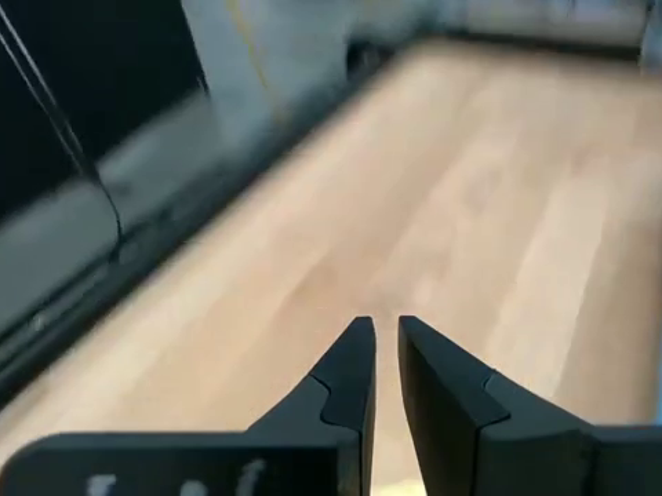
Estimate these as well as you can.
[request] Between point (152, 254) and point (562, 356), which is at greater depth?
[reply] The more distant is point (152, 254).
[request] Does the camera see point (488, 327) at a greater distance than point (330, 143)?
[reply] nope
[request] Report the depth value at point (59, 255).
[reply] The camera is 1634 millimeters from point (59, 255).
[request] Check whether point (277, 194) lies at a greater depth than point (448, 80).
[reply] nope
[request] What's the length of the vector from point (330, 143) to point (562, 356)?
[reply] Just about 308 millimeters.
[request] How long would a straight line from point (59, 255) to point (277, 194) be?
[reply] approx 1530 millimeters
